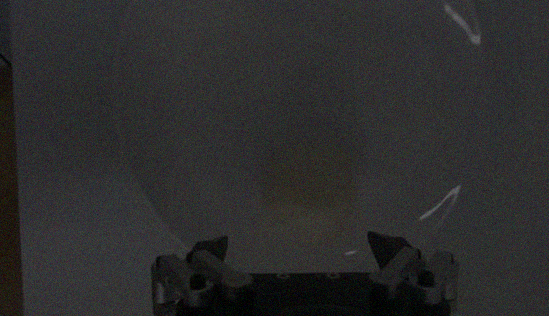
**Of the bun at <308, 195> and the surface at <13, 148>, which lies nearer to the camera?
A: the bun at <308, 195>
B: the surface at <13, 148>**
A

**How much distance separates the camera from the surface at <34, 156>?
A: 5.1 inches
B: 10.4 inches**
B

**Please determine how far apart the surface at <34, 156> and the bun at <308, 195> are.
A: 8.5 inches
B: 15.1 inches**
A

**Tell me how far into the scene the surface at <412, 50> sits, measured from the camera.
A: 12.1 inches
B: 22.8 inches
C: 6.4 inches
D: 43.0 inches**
A

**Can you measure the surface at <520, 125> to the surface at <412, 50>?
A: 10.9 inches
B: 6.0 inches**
B

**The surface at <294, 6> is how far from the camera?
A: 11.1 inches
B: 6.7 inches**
A

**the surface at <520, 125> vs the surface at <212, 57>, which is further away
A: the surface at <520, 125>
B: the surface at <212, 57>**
A

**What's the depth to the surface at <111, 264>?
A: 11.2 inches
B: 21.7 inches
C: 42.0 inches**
A

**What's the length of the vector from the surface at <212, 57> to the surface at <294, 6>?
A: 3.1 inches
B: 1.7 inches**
A

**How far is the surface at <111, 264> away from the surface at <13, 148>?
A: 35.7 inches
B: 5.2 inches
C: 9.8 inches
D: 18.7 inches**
A

